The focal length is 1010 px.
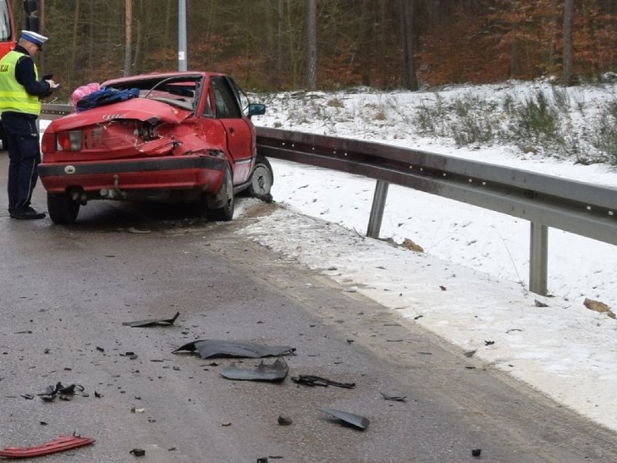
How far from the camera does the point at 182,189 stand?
10002 millimetres

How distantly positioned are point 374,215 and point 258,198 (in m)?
2.76

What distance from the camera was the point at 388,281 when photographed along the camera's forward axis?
25.8 feet

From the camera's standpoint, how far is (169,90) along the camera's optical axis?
11005 millimetres

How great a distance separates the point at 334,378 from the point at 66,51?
5139 centimetres

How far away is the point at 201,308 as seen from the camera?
7057mm

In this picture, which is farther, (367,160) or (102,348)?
(367,160)

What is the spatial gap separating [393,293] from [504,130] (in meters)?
11.7

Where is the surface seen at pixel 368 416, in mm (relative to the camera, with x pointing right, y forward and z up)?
(290, 4873, -893)

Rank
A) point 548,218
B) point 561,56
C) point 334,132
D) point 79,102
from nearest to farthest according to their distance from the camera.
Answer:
point 548,218 < point 79,102 < point 334,132 < point 561,56

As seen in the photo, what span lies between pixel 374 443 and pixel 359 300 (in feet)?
9.30

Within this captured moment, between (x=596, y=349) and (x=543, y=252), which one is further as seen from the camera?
(x=543, y=252)

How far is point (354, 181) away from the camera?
49.3 feet

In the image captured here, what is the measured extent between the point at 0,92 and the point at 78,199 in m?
1.77

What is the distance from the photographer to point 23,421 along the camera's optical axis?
185 inches

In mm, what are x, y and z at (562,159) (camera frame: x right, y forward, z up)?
(3949, 15703, 1119)

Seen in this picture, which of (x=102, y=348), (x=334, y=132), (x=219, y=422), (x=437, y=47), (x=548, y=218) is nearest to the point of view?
(x=219, y=422)

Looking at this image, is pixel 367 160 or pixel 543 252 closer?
pixel 543 252

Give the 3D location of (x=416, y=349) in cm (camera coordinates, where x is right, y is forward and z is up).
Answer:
(65, 605, -70)

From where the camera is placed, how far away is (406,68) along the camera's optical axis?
41813mm

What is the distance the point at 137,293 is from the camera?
751cm

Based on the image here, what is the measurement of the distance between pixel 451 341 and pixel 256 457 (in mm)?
2226

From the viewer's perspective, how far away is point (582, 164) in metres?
15.0
